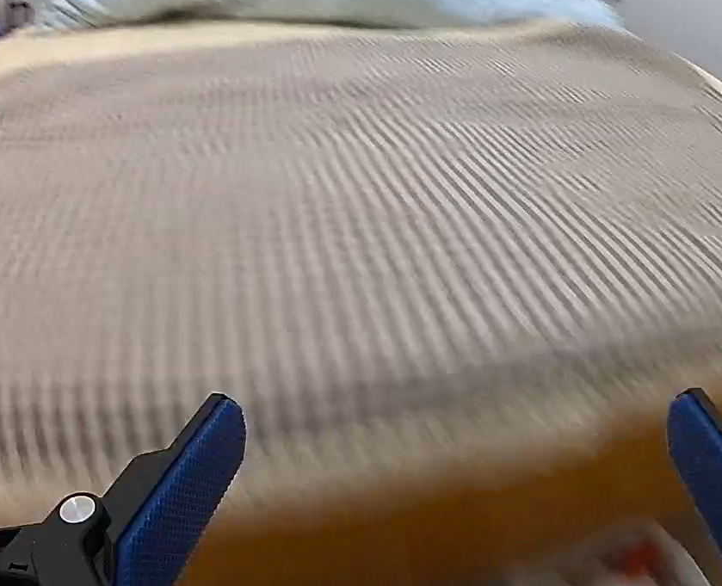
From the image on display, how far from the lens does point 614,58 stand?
0.908 m

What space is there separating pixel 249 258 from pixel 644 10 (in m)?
1.993

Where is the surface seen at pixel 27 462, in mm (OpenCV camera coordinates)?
(-169, 85, 216)

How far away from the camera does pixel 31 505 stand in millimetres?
215

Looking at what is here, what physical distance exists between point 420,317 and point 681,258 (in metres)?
0.211

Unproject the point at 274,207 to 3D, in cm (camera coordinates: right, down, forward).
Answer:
(-6.0, -5.7, 35.8)

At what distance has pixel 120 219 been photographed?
339 mm

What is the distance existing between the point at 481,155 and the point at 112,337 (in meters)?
0.349

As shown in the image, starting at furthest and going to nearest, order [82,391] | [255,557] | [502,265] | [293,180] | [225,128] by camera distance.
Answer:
[225,128], [293,180], [502,265], [255,557], [82,391]

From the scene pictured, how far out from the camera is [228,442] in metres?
0.109

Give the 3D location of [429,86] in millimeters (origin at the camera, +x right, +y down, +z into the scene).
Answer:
(83, -263, 637)

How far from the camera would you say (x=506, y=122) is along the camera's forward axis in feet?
1.791

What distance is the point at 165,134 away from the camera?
47.8 centimetres

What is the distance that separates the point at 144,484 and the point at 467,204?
0.332m

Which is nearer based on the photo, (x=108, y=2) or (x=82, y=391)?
(x=82, y=391)

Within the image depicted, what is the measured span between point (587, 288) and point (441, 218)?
11.0 centimetres

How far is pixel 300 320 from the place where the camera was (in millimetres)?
276

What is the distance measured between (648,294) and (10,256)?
422 millimetres

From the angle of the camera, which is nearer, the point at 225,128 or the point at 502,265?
the point at 502,265

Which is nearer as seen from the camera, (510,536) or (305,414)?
(305,414)

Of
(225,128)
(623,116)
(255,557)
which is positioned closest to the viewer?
(255,557)

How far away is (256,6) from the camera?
1.054m

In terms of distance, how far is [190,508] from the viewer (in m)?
0.092
